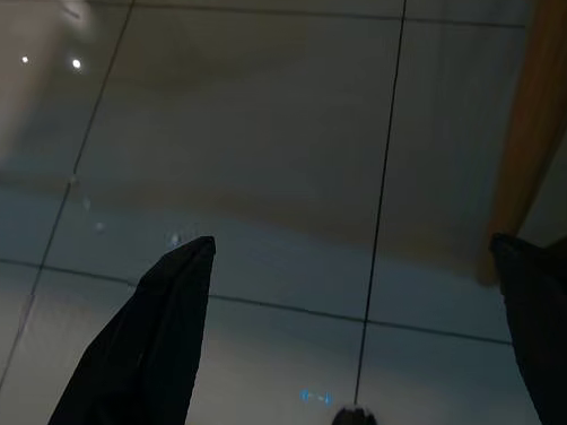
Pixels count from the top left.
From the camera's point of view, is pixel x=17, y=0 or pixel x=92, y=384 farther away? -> Pixel x=17, y=0.
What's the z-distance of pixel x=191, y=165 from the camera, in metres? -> 0.840 meters.
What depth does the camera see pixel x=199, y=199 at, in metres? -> 0.822 meters.
